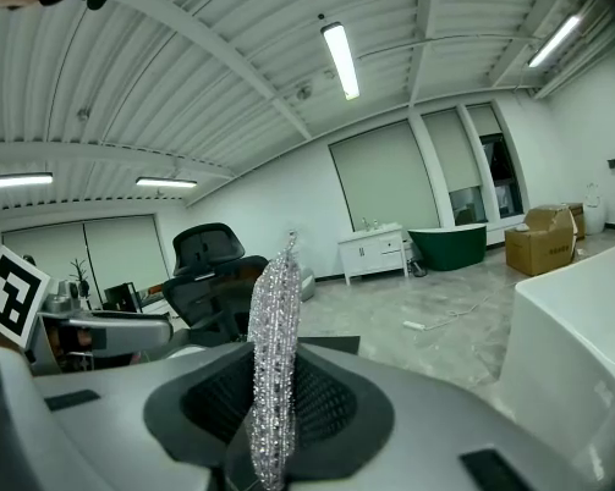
How far off is the spot at pixel (309, 235) from whoever took this picture? A rough figure will do. Answer: approximately 12 ft
the depth at the spot at pixel (225, 175)? A rough figure will do. Answer: approximately 12 ft
Checking: how far is the spot at pixel (225, 175) from the spot at pixel (113, 270)? A rough figure will do. Answer: approximately 11 ft
distance the spot at pixel (399, 265) and the spot at pixel (361, 312)
A rough figure will do. Answer: approximately 4 ft
Depth-wise, which is further back, the spot at pixel (399, 265) or the spot at pixel (440, 307)? Answer: the spot at pixel (399, 265)
What is the distance between the camera and the spot at pixel (113, 270)? A rough figure will do. Answer: approximately 9 ft
